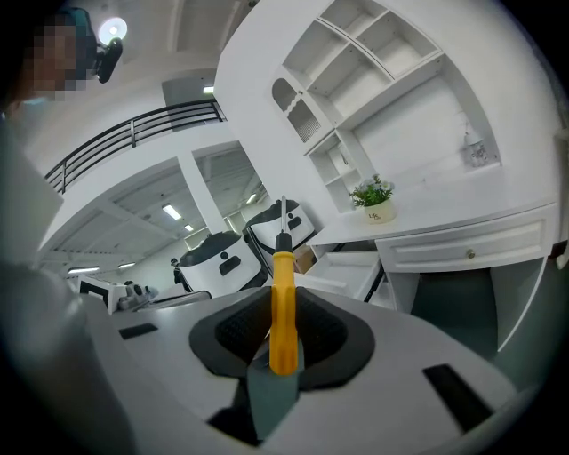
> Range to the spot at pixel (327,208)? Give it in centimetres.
The camera is separated from the spot at pixel (327,208) by 128.3 cm.
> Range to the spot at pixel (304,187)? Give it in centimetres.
The camera is separated from the spot at pixel (304,187) by 138.5 cm.
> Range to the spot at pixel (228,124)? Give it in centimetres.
The camera is separated from the spot at pixel (228,124) by 189.6 cm.
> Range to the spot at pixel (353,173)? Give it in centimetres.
The camera is separated from the spot at pixel (353,173) by 92.3 cm.
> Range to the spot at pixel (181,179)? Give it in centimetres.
The camera is separated from the spot at pixel (181,179) by 229.7 cm.
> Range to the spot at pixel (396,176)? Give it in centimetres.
The camera is separated from the spot at pixel (396,176) by 68.3 cm.
